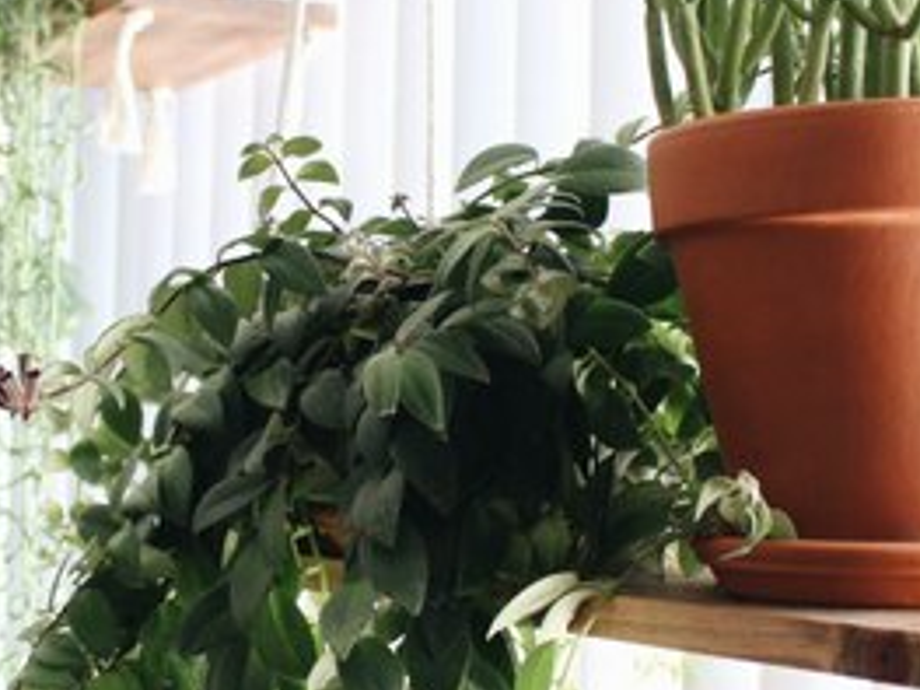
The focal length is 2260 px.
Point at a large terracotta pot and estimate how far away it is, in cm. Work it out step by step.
Location: (886, 323)
Edge pixels: (865, 600), (900, 99)
Size in pixels = √((900 − 865)² + (600 − 99)²) = 502 px
Real size ≈ 17.4 cm
Distance = focal length × real size ÷ size in pixels = 2260 × 17.4 ÷ 502 = 78.3 cm
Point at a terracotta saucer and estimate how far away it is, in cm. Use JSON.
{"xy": [879, 572], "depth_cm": 76.2}
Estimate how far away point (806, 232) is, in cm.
79.0
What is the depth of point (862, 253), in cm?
78.3
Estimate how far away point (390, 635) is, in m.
0.91
